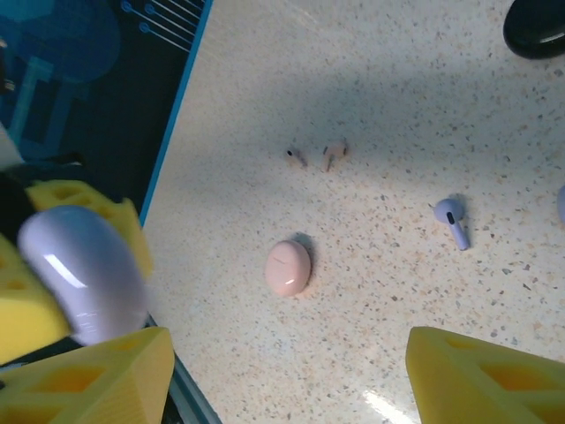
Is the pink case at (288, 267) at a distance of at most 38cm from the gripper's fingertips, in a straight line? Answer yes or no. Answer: yes
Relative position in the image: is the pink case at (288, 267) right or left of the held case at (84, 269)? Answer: right
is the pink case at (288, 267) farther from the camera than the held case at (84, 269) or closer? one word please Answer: farther
